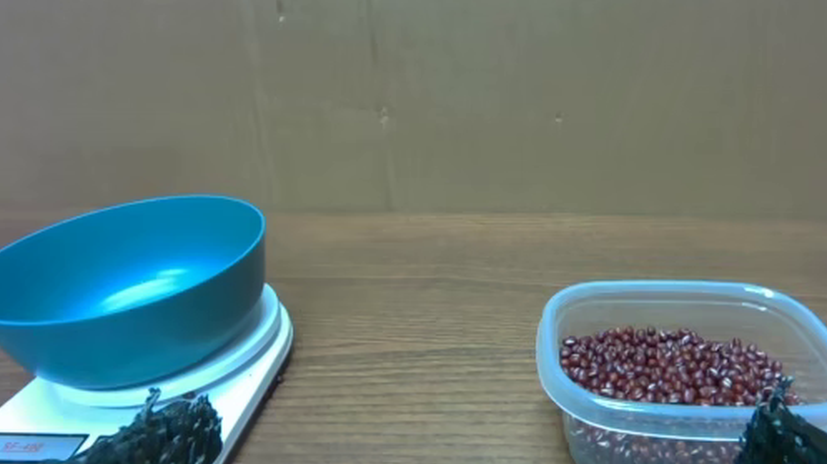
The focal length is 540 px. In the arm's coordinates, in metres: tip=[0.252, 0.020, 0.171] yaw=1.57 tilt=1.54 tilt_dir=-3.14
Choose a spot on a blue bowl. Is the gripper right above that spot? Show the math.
Blue bowl: at (177, 268)
Where the gripper would land: below the image
Error right in the image ~ -0.246 m
Error up in the image ~ 0.293 m
Image right, in the arm's axes = (cos(yaw), sin(yaw)) = (cos(1.57), sin(1.57)) = (0.001, 1.000)
Image up, in the arm's axes = (-sin(yaw), cos(yaw)) = (-1.000, 0.001)
Move = error right * image right + error up * image up = -0.246 * (0.001, 1.000) + 0.293 * (-1.000, 0.001) = (-0.293, -0.246) m
Target = tip + move = (0.252, 0.020) + (-0.293, -0.246) = (-0.041, -0.226) m
Distance to move = sqrt((-0.293)**2 + (-0.246)**2) = 0.383 m
Lined up (within 0.02 m)? 0.383 >= 0.02, so no
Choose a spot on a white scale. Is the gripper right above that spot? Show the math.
White scale: at (50, 421)
Where the gripper would land: below the image
Error right in the image ~ -0.262 m
Error up in the image ~ 0.163 m
Image right, in the arm's axes = (cos(yaw), sin(yaw)) = (cos(1.57), sin(1.57)) = (0.001, 1.000)
Image up, in the arm's axes = (-sin(yaw), cos(yaw)) = (-1.000, 0.001)
Move = error right * image right + error up * image up = -0.262 * (0.001, 1.000) + 0.163 * (-1.000, 0.001) = (-0.163, -0.262) m
Target = tip + move = (0.252, 0.020) + (-0.163, -0.262) = (0.089, -0.242) m
Distance to move = sqrt((-0.163)**2 + (-0.262)**2) = 0.309 m
Lined up (within 0.02 m)? 0.309 >= 0.02, so no
